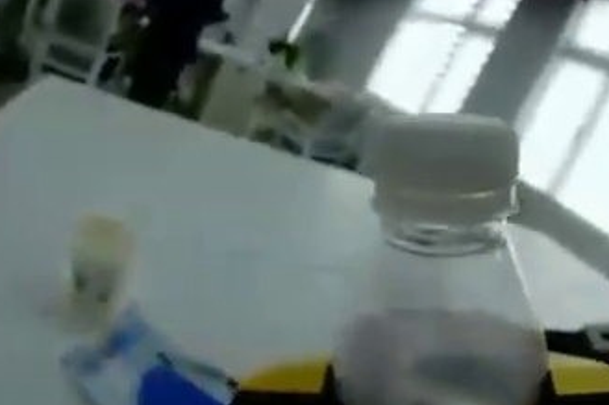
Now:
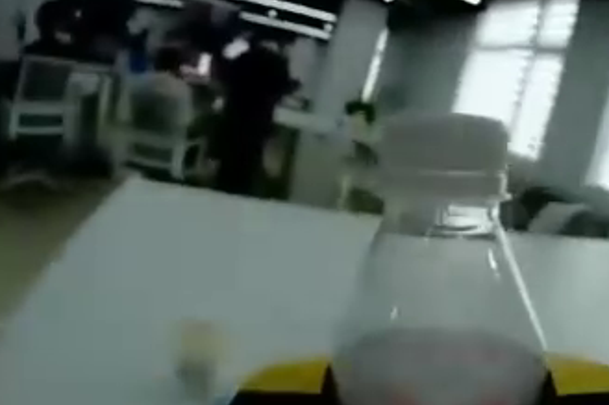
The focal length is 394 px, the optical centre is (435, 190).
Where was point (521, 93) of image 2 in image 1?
[447, 66]
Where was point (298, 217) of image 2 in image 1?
[221, 143]
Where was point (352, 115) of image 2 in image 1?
[274, 54]
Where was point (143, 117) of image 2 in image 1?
[69, 21]
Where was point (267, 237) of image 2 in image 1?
[180, 154]
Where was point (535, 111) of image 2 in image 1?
[457, 87]
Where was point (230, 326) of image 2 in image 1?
[134, 238]
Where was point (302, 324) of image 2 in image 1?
[211, 247]
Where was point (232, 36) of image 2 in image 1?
out of view
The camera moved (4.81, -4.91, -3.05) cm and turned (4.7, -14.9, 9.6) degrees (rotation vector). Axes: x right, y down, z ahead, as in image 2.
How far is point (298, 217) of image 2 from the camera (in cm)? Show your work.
In image 1: (221, 143)
Lens distortion: too large to triangulate
Estimated depth: about 104.1 cm
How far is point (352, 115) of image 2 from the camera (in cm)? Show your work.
In image 1: (274, 54)
Lens distortion: too large to triangulate
Estimated depth: about 349.4 cm
